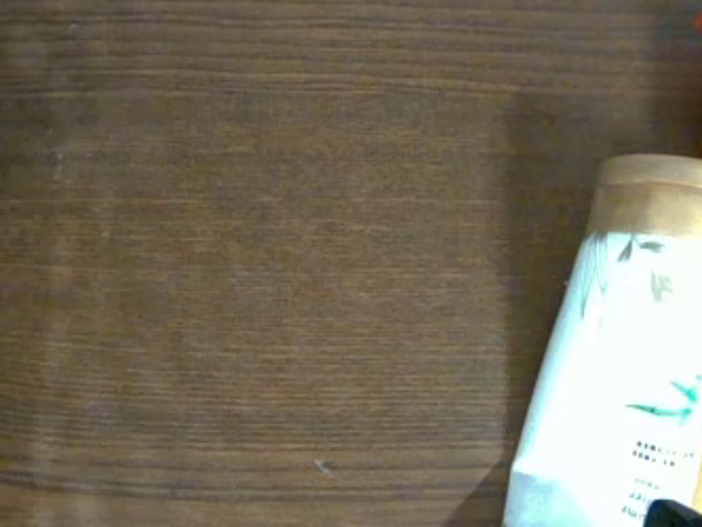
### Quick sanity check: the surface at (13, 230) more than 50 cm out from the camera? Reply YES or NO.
NO.

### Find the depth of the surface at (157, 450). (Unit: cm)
26.1 cm.

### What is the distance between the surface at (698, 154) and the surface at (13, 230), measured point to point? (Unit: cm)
27.8 cm.

